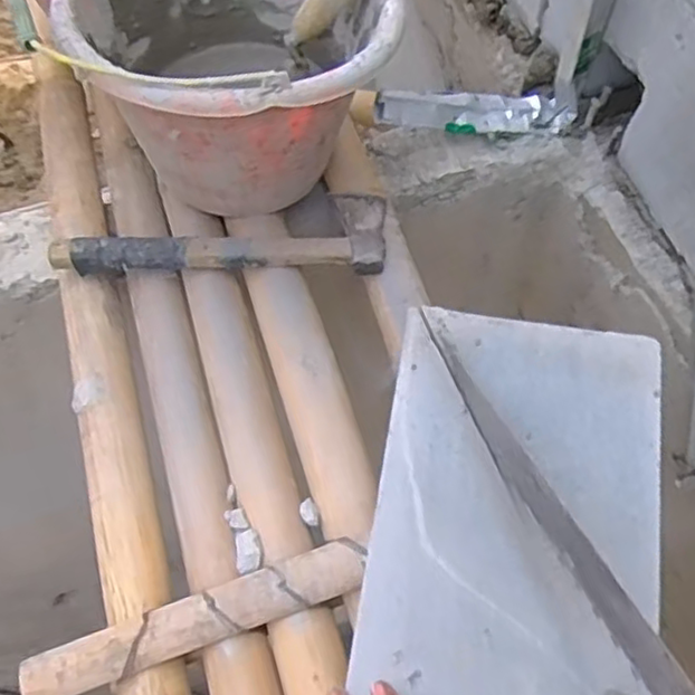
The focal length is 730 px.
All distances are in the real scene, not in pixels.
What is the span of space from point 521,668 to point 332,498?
0.688 ft

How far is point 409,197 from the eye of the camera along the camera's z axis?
0.834 meters

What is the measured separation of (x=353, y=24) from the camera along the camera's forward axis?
27.95 inches

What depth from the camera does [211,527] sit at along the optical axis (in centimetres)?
61.8

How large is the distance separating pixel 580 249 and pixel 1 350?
0.698 m

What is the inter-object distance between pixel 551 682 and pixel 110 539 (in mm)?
365

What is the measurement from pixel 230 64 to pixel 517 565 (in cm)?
59.5

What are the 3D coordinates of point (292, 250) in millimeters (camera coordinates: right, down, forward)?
(-55, -96, 724)

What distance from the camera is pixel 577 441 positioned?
0.546 meters

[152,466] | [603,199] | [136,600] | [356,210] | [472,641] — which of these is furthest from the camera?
[603,199]

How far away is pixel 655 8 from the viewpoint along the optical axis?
689mm

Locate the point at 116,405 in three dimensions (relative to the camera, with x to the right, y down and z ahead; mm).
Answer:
(-213, 53, 674)

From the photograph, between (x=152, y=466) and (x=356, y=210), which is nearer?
(x=152, y=466)

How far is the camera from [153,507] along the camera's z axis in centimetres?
64.4

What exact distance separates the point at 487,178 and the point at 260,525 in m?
0.479

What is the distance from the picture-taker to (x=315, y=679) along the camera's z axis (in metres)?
0.558

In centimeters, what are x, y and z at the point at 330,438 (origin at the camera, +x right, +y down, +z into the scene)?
(-1.5, 8.1, 65.1)

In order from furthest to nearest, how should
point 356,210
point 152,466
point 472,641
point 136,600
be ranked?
point 356,210
point 152,466
point 136,600
point 472,641

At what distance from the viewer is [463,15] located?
40.64 inches

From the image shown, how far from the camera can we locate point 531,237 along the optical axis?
99.9 centimetres

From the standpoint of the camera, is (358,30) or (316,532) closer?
(316,532)

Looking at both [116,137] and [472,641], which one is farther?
[116,137]

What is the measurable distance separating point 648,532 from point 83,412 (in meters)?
0.481
